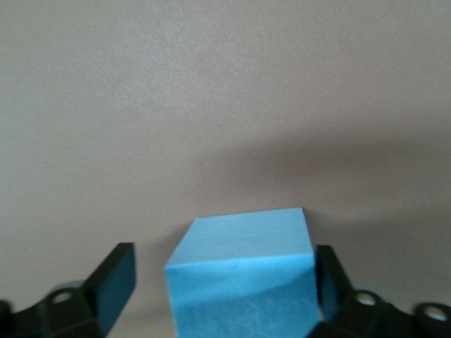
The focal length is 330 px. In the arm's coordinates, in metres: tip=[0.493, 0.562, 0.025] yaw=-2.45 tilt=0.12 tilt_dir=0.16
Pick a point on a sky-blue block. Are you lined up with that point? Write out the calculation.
Sky-blue block: pixel (241, 269)
Going straight down, the gripper lands at: (228, 254)
Offset right in the picture ≈ 0.010 m
Offset up in the picture ≈ 0.007 m (measured parallel to the ground, though from here the point appears below the landing spot)
Picture right, in the arm's axes = (cos(yaw), sin(yaw)) = (cos(-2.45), sin(-2.45)) = (-0.770, -0.638)
Picture up, in the arm's axes = (-sin(yaw), cos(yaw)) = (0.638, -0.770)
Move = offset right · picture right + offset up · picture up = 0.010 · (-0.770, -0.638) + 0.007 · (0.638, -0.770) = (-0.003, -0.012) m
Goal = tip + move = (0.493, 0.562) + (-0.003, -0.012) = (0.490, 0.550) m
Length of the move = √((-0.003)² + (-0.012)²) = 0.012 m
Lined up (within 0.02 m)? 0.012 < 0.02, so yes
